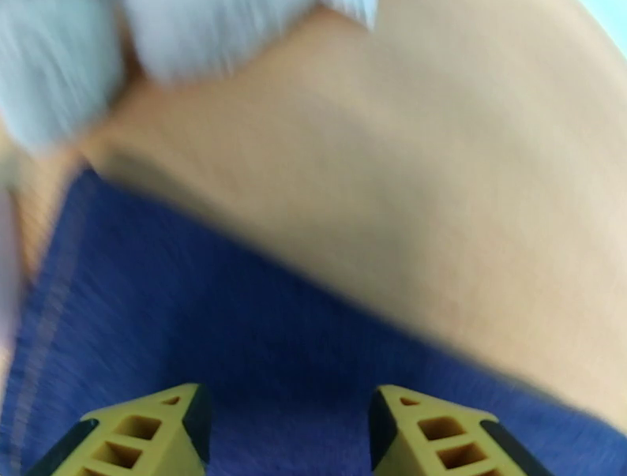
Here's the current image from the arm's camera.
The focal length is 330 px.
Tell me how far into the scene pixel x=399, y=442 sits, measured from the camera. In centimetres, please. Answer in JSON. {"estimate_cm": 6.5}
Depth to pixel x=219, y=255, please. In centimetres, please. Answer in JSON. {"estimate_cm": 10.1}
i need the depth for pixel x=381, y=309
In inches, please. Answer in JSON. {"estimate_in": 4.1}
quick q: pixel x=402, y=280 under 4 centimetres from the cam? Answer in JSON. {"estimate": false}
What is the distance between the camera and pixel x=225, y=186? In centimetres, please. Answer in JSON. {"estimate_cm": 10.3}
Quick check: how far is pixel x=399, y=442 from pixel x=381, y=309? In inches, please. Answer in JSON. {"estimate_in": 1.8}
